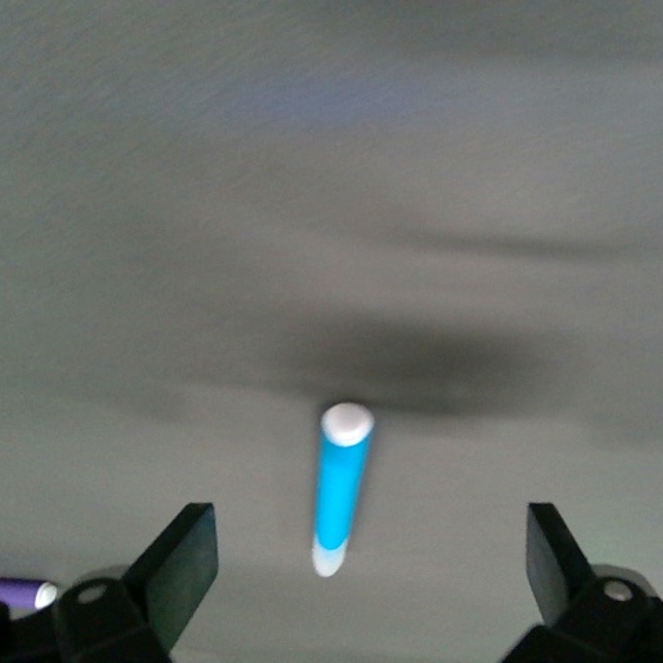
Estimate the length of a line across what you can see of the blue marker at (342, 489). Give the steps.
Real span ≈ 1.6 cm
Edges: (317, 488), (360, 491)
Apparent span = √((360 - 317)² + (491 - 488)²) = 43 px
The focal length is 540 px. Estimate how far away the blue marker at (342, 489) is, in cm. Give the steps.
Distance = focal length × real span / apparent span = 540 × 1.6 / 43 = 20.1 cm
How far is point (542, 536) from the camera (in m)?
0.13
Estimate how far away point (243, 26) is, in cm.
9.3
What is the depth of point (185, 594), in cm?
13.1
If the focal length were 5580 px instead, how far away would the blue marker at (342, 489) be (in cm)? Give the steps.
Distance = focal length × real span / apparent span = 5580 × 1.6 / 43 = 207.6 cm
